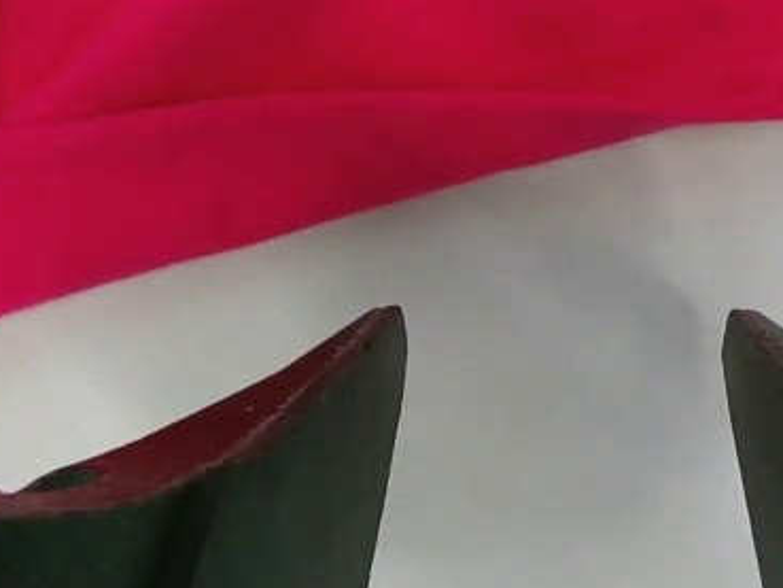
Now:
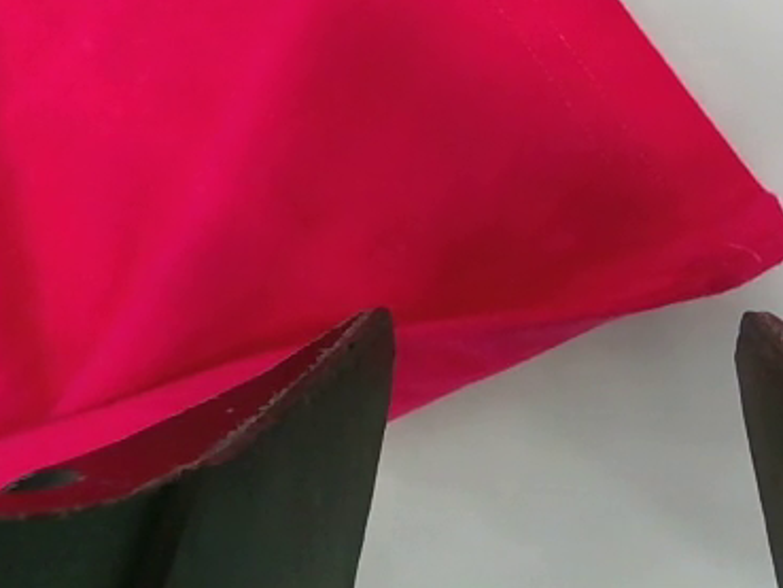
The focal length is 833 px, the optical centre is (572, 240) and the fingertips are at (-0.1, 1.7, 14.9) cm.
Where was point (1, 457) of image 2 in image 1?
out of view
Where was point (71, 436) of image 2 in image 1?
[29, 149]
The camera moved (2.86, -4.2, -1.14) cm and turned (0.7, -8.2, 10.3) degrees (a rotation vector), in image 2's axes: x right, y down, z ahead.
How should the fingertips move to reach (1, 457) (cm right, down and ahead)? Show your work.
Match in image 1: out of view, so can't triangulate
Estimated depth ≈ 19.2 cm
Right of the camera ≈ -13.4 cm
Down from the camera ≈ 5.1 cm
Offset = (right, down, depth) - fingertips = (-13.4, 5.1, 19.2) - (-0.1, 1.7, 14.9) = (-13.3, 3.4, 4.3) cm
Between the fingers? no
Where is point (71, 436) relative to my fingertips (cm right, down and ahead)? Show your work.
Match in image 1: (29, 149)
Lens distortion: small
With the camera's turn undone = (29, 149) rotated by (-0.7, 8.2, -10.3) degrees = (179, 247)
Parallax in y = 247 - 436 = -189 px
Pixels from centre = 247 - 240 = 7 px
Depth = (focal length * move down - pixels from centre * move ahead) / parallax = (833 * (-4.2) - 7 * (-1.14)) / (-189) = (-3498.6 - (-7.98)) / (-189) = -3490.62 / (-189) = 18.5 cm
Right of the camera ≈ -11.3 cm
Down from the camera ≈ 4.4 cm
Offset = (right, down, depth) - fingertips = (-11.3, 4.4, 18.5) - (-0.1, 1.7, 14.9) = (-11.2, 2.7, 3.6) cm
Between the fingers? no
